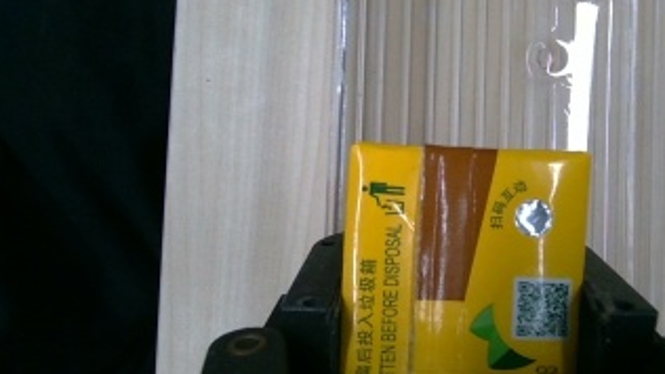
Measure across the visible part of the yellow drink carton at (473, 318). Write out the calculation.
Real size ≈ 3.9 cm
Edge pixels: (344, 313), (575, 322)
Size in pixels = √((575 − 344)² + (322 − 313)²) = 231 px
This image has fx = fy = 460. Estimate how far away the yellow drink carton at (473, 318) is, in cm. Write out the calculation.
Depth = focal length × real size / size in pixels = 460 × 3.9 / 231 = 7.8 cm
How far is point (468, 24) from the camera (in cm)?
18.5
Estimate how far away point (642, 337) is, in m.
0.071
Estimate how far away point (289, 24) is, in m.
0.181
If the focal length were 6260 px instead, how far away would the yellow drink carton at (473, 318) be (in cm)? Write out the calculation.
Depth = focal length × real size / size in pixels = 6260 × 3.9 / 231 = 105.7 cm
